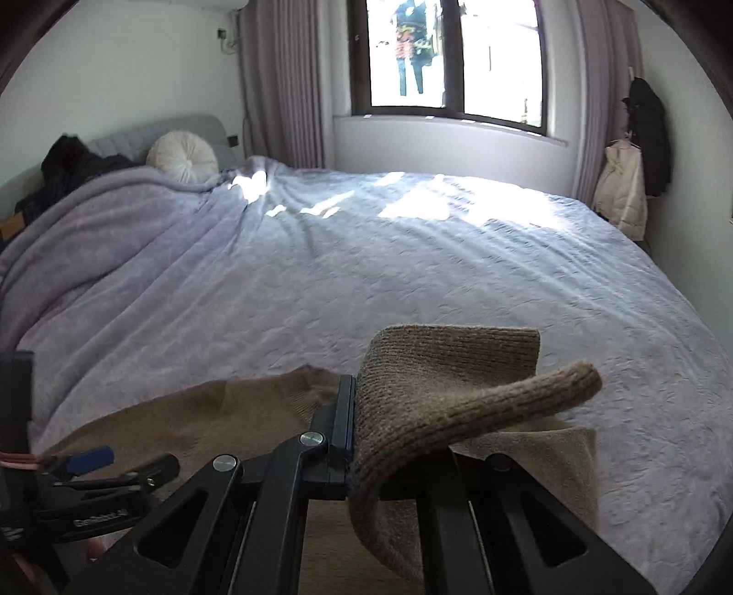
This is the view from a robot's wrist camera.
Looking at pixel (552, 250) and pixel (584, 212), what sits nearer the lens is pixel (552, 250).
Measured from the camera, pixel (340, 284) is 45.8 centimeters away.
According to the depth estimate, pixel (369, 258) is 52.4 centimeters from the camera.
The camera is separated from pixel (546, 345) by 31.4 centimeters.
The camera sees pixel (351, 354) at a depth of 33.3 centimeters.
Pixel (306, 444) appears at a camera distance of 7.6 centimeters.
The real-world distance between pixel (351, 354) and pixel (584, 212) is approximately 112.8 centimeters.
